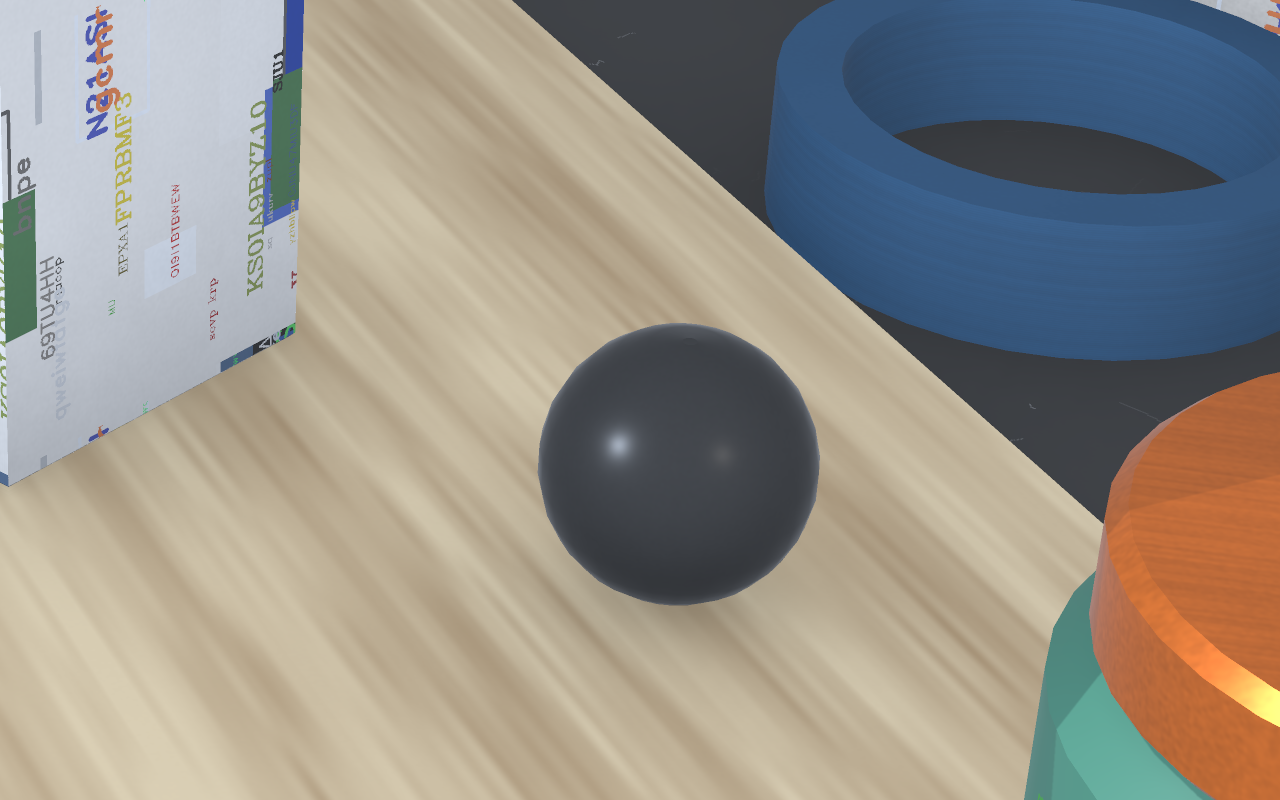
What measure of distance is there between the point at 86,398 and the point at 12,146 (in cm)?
4.6

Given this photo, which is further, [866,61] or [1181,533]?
[866,61]

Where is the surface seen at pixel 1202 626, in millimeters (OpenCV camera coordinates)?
(51, 21, 321)

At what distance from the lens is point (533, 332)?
53.2 cm

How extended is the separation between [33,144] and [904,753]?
13.8cm

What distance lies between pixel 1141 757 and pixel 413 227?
9.86 inches

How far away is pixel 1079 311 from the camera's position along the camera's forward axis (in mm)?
554

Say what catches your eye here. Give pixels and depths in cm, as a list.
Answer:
- ball [678,464]: 44.7 cm

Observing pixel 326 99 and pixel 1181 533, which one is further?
pixel 326 99

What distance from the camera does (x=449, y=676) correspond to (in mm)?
453

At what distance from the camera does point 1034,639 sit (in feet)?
1.54

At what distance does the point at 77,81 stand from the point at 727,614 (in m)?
0.11

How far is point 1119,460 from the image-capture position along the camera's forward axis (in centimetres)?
53.2

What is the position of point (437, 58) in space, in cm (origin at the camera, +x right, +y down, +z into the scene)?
(-3.5, -5.9, 61.4)

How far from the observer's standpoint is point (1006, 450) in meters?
0.51

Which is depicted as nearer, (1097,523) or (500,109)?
(1097,523)

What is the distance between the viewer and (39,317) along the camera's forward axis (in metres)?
0.47

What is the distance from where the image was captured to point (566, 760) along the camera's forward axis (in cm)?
43.9
